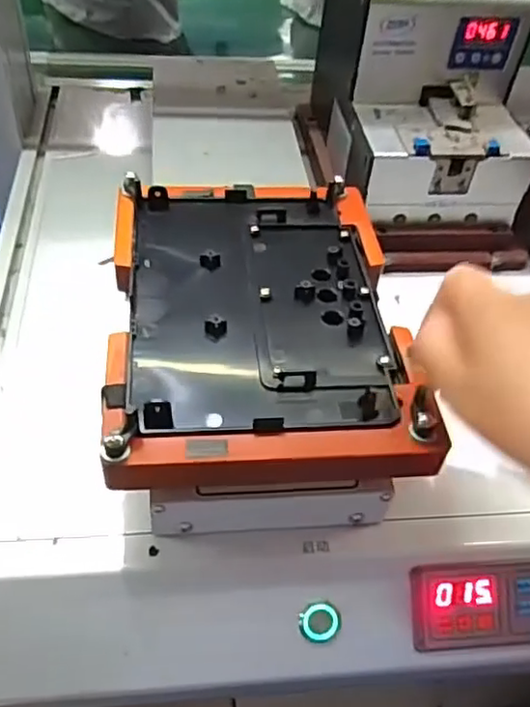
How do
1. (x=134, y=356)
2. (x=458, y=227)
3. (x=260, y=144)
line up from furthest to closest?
(x=260, y=144), (x=458, y=227), (x=134, y=356)

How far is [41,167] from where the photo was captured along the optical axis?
1.770 ft

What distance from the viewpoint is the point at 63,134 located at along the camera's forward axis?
0.58 meters

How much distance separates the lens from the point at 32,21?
46.70 inches

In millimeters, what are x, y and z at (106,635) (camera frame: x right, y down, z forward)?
(-77, 137, 298)

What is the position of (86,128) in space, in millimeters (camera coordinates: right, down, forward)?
(-165, -206, 595)

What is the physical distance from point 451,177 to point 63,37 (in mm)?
1007

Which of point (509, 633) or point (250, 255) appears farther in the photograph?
point (250, 255)

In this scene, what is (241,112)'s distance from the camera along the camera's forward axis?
572mm

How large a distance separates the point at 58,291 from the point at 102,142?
0.20 meters

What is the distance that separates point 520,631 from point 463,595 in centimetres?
3.5

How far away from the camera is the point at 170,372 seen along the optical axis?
31.4 cm

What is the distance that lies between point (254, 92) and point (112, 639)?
0.49 metres

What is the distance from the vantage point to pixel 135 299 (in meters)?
0.34

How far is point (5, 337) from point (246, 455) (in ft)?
0.68

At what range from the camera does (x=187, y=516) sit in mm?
309

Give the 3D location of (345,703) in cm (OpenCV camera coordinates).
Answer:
(7.8, 33.9, 59.6)

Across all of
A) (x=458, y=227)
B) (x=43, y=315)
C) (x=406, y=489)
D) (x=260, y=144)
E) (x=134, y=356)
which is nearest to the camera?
(x=134, y=356)

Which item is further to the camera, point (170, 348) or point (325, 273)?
point (325, 273)

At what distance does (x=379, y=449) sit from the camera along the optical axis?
0.29 metres

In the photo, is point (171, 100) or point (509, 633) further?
point (171, 100)

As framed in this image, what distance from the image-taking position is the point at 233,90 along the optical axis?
599mm

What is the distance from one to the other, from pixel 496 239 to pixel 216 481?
313 mm
